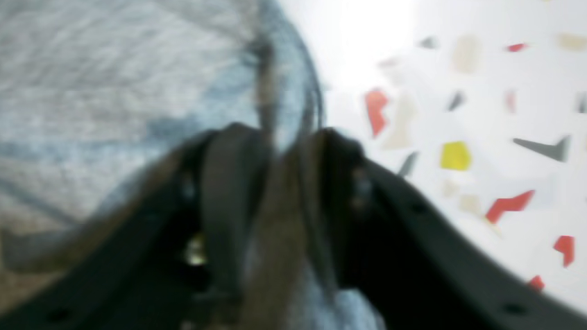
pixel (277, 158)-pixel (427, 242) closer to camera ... pixel (427, 242)
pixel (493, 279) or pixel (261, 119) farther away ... pixel (261, 119)
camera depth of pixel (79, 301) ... 0.067 m
